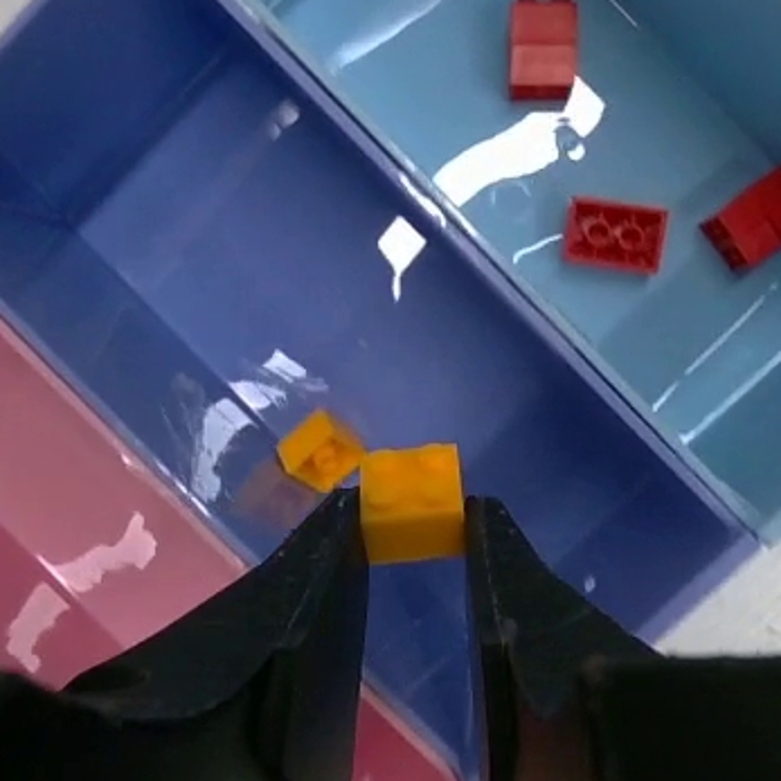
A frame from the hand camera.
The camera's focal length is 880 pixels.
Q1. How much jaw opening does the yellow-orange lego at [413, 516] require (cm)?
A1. approx. 1.6 centimeters

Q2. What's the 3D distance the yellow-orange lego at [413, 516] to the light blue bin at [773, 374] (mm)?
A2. approx. 130 millimeters

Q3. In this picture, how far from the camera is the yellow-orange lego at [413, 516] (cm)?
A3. approx. 13.3 centimeters

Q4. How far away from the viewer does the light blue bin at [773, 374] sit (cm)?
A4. approx. 22.5 centimeters

